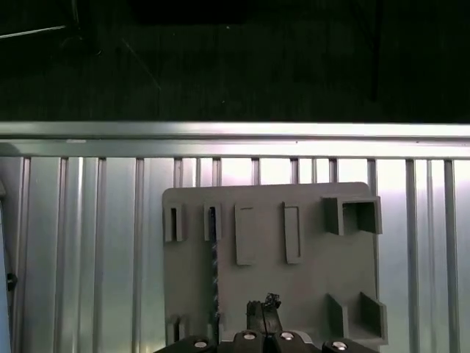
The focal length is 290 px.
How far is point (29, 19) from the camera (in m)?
1.13
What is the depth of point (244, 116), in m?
1.09
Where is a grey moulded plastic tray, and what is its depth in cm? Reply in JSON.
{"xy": [297, 243], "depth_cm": 27.8}
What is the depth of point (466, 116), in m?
1.08
